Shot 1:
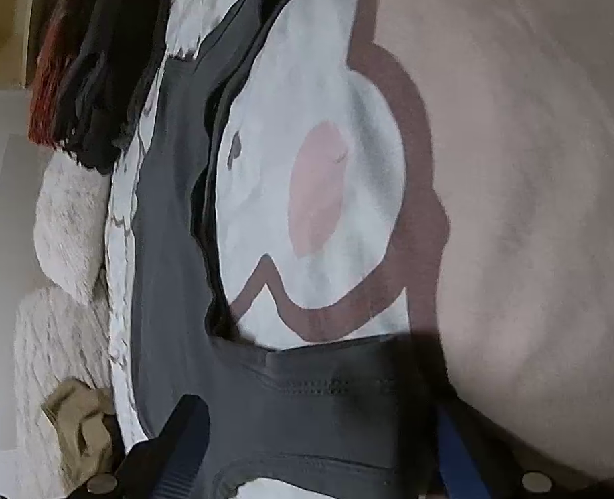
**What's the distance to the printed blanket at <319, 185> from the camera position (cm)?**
approximately 15.9 cm

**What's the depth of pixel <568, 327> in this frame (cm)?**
approximately 7.8 cm

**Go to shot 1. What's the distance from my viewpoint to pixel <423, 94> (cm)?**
approximately 11.7 cm

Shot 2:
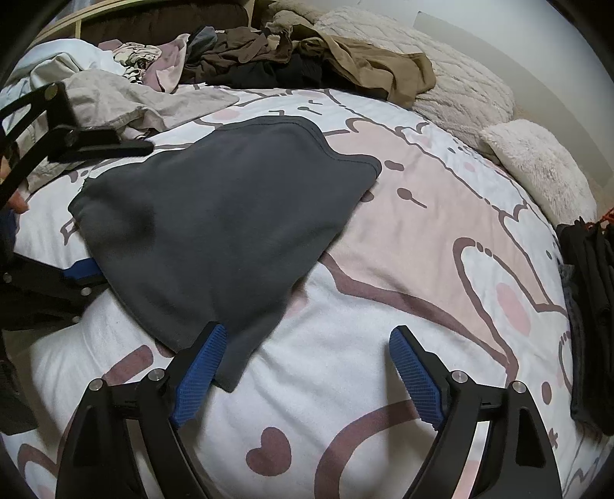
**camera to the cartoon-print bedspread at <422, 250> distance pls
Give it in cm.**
approximately 17.1 cm

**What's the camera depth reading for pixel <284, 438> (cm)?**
approximately 8.3 cm

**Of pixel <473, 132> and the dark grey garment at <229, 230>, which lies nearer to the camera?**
the dark grey garment at <229, 230>

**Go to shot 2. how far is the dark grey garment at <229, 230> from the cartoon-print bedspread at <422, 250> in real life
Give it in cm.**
approximately 14.1 cm

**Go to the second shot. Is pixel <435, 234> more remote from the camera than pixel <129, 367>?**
yes

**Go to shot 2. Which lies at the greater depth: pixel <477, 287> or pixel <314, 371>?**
pixel <477, 287>

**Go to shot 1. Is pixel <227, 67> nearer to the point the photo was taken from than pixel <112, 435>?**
yes

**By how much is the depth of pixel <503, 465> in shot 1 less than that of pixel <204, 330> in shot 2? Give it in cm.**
2.1 cm

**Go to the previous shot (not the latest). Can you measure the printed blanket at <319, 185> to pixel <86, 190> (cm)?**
approximately 80.3 cm

